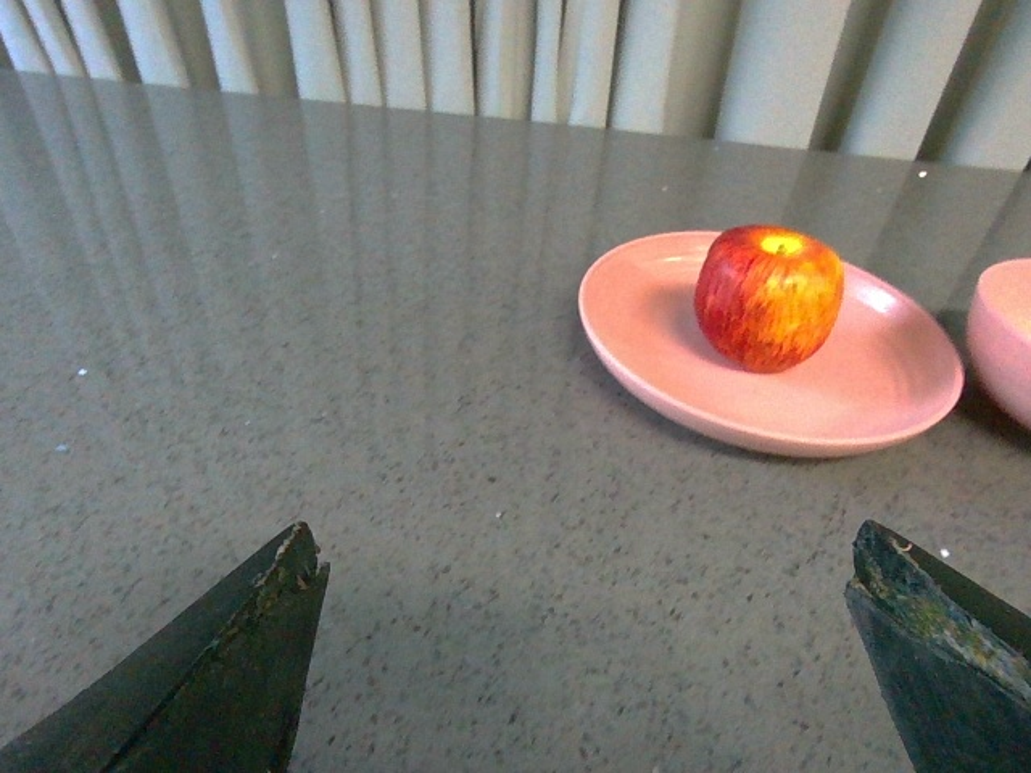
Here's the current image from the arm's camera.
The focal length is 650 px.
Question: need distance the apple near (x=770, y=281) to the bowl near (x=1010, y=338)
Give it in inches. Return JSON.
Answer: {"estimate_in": 4.2}

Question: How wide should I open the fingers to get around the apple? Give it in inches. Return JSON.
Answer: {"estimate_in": 2.7}

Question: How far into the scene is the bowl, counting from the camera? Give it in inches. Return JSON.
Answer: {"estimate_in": 11.1}

